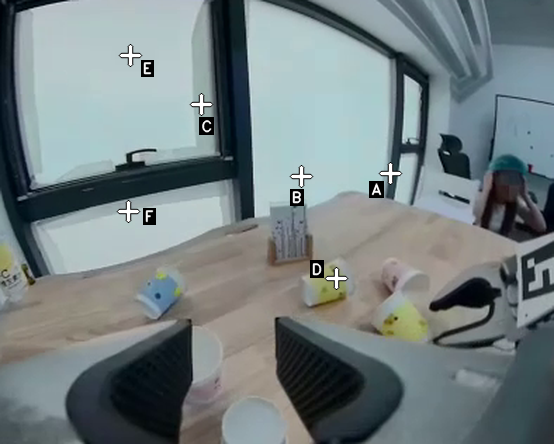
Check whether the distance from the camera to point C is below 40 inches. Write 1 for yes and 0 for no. 1
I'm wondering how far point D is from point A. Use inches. 76.1
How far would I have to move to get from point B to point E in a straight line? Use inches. 40.5
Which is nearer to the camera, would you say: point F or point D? point D
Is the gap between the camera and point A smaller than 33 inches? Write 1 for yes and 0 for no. 0
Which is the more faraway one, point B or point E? point B
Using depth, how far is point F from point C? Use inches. 21.5
